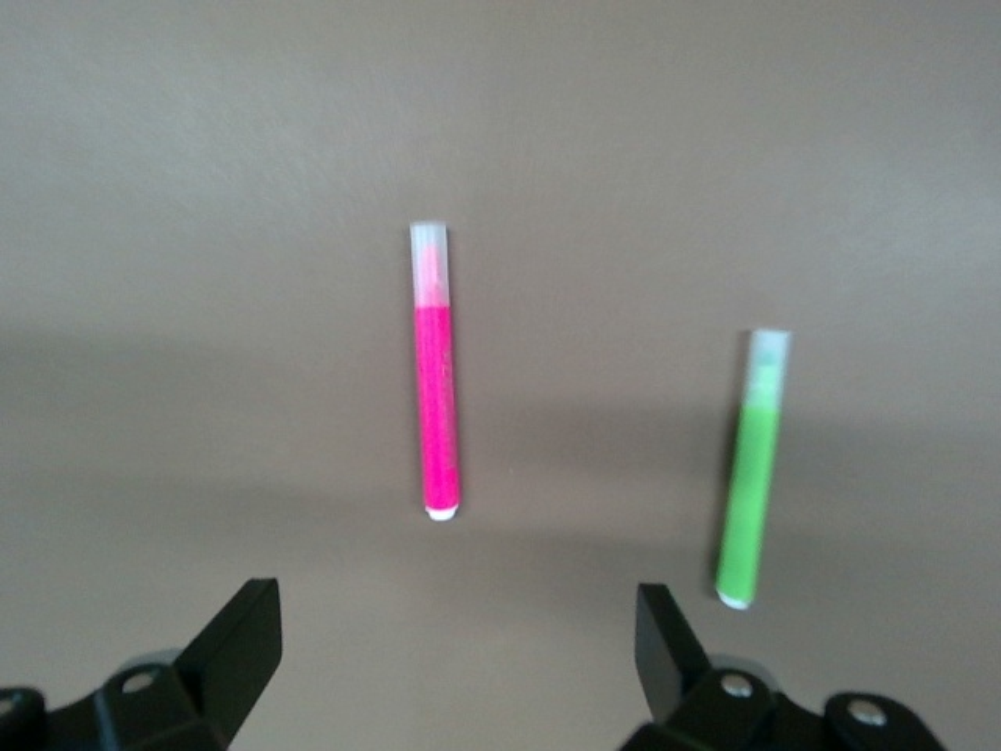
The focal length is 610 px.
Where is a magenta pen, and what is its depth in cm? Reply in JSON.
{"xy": [429, 235], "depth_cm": 25.8}
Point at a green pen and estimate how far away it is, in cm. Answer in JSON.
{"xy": [770, 344], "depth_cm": 26.9}
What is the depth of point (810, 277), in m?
0.27
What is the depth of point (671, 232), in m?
0.27
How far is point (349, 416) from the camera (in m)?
0.28
